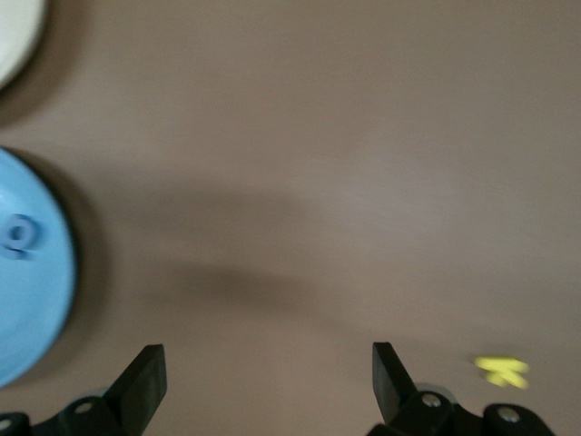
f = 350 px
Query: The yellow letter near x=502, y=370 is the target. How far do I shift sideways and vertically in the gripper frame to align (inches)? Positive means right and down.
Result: (6.9, 2.8)
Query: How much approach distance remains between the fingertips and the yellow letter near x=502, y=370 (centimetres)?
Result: 9.9
